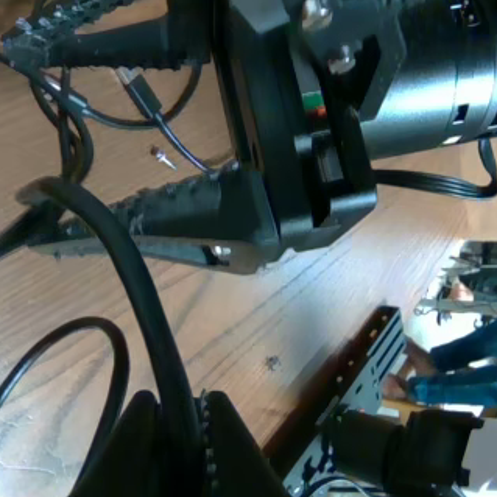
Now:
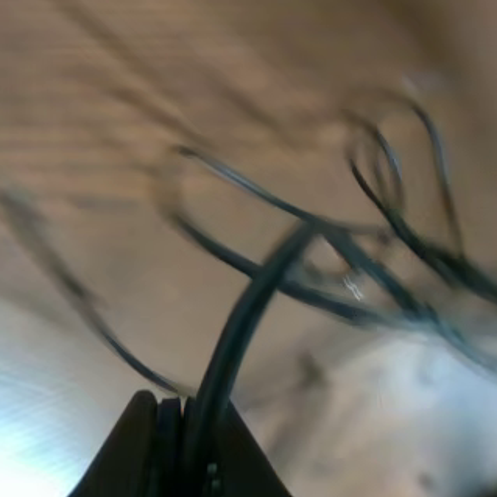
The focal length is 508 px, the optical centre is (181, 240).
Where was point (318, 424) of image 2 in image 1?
hidden
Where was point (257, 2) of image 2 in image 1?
out of view
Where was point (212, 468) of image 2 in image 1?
on the gripper
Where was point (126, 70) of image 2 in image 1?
out of view
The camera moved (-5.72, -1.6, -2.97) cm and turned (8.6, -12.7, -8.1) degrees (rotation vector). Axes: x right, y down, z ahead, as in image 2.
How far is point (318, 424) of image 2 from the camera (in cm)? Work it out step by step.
In image 1: hidden, so can't triangulate
Depth ≈ 38.0 cm
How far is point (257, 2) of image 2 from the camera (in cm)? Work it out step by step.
In image 1: out of view, so can't triangulate
Depth ≈ 34.3 cm
